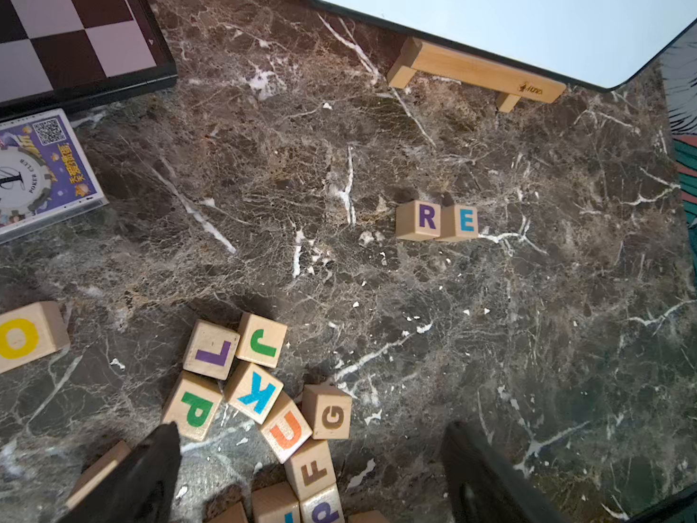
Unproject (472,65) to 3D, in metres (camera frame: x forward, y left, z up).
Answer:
(0.313, -0.114, 0.172)

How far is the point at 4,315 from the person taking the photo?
15.4 centimetres

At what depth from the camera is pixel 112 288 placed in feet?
0.667

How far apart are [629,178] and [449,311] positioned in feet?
1.304

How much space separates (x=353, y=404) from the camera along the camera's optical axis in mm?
284

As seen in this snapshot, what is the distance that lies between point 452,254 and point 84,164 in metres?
0.332

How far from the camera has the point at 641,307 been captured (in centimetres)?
51.1

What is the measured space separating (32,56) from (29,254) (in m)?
0.116

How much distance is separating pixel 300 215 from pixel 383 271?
0.095 meters

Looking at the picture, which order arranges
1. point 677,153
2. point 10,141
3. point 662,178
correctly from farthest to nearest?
point 677,153 → point 662,178 → point 10,141

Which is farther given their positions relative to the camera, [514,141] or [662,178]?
[662,178]

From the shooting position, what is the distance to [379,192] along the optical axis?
318 mm

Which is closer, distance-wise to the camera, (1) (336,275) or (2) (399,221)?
(1) (336,275)

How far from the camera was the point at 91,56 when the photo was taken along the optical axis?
18.6 cm

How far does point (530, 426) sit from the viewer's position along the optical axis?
38.4 centimetres

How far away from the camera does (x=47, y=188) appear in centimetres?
17.4

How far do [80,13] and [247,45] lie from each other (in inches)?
4.79

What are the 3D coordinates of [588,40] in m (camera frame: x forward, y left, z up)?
(0.358, -0.242, 0.213)

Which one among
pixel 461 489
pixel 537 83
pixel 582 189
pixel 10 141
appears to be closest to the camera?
pixel 461 489

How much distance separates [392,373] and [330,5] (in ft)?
0.969

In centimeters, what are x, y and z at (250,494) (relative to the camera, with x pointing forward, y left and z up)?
(23.5, 7.5, -16.4)

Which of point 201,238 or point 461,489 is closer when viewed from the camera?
point 461,489

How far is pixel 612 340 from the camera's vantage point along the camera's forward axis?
47.1 centimetres
